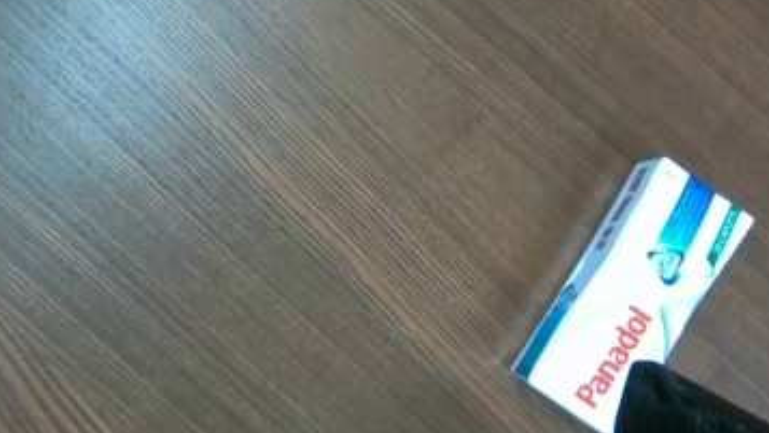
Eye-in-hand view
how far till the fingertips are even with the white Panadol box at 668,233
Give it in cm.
Roughly 19.1 cm
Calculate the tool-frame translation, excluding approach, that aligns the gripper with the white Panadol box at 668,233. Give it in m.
Right by 0.171 m, then down by 0.098 m
